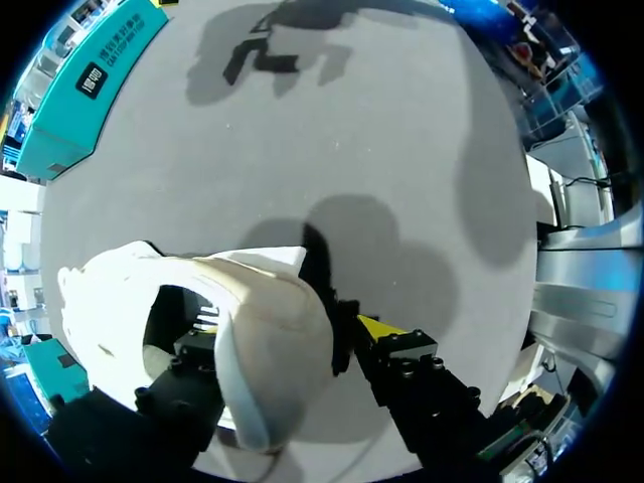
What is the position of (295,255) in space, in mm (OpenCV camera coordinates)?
(-14, 10, 148)

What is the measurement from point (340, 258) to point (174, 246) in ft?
0.468

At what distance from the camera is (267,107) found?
16.2cm

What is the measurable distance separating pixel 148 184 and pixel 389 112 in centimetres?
24.4

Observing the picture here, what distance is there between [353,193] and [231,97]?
15.3 cm

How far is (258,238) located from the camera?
0.517ft

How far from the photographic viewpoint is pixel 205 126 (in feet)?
0.533

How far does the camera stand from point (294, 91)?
0.531ft

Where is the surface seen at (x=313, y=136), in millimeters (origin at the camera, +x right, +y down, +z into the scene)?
(-1, -85, 160)

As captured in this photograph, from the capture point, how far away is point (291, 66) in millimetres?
163

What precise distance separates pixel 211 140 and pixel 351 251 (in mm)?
156

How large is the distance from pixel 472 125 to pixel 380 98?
0.108 meters

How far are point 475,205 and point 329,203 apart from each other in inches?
5.42

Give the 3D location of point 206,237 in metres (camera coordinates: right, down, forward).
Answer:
(-0.088, -0.002, 0.158)

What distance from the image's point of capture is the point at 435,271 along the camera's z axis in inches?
6.04

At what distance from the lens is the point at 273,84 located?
163 mm

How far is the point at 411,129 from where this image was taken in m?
0.158

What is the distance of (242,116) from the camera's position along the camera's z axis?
16.2cm
